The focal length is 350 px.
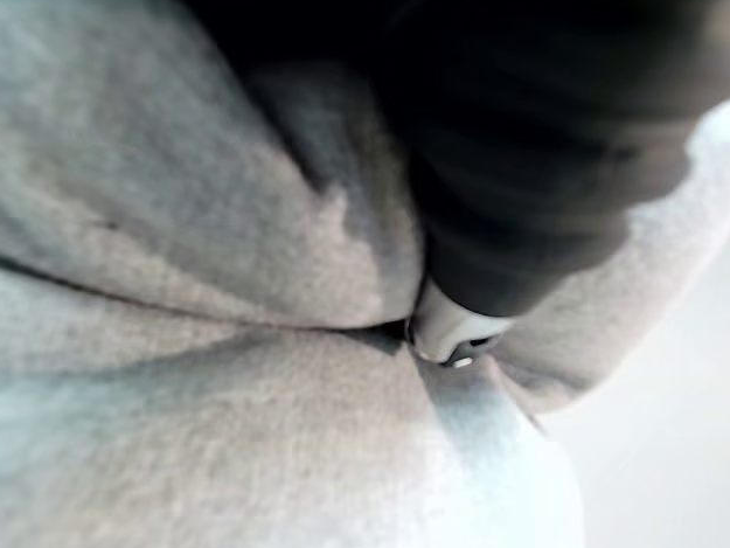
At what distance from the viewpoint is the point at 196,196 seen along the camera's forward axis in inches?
3.63

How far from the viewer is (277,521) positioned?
0.316 ft

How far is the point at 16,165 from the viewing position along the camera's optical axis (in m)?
0.086

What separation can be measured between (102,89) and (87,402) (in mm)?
76

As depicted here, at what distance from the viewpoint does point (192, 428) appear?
98 mm

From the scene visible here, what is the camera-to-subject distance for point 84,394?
92 millimetres

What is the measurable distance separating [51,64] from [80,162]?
0.068 ft

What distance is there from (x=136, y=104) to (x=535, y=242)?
9.1cm

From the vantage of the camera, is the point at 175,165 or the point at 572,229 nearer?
the point at 572,229

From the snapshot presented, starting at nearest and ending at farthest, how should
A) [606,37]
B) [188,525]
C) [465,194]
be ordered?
1. [606,37]
2. [465,194]
3. [188,525]

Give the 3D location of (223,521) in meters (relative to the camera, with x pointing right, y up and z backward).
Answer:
(-0.036, -0.064, -0.090)

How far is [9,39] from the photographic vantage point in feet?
0.245

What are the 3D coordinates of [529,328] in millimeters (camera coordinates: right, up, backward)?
(45, -15, -95)

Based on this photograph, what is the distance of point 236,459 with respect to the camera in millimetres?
99

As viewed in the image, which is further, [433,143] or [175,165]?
[175,165]

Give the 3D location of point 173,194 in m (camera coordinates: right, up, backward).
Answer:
(-0.048, 0.020, -0.092)

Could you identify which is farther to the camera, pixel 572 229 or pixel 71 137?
pixel 71 137

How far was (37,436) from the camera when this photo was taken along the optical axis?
85 mm

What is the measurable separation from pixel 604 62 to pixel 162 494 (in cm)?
12.2

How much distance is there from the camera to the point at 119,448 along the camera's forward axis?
0.089 meters

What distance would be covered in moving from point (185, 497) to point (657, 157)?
0.397 feet

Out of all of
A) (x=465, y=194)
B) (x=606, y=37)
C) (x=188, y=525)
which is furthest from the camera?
(x=188, y=525)
